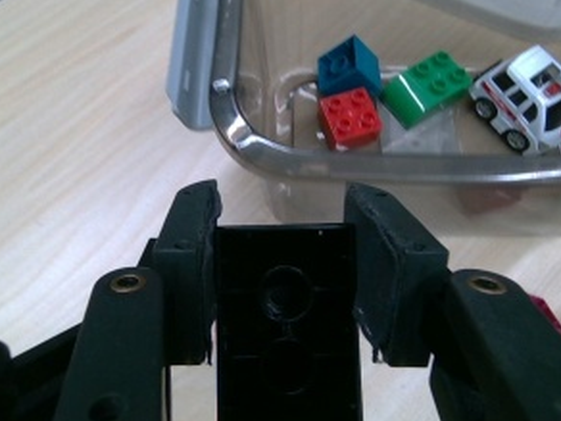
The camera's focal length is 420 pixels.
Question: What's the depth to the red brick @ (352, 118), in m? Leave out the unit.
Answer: 0.269

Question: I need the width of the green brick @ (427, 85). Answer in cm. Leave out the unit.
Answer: 3.4

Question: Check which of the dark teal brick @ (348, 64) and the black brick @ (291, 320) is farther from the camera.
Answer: dark teal brick

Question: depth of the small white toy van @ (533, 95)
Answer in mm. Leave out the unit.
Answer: 246

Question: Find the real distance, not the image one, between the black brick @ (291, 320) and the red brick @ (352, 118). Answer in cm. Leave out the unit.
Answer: 20.3

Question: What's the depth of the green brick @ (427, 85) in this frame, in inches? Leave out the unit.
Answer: 10.8

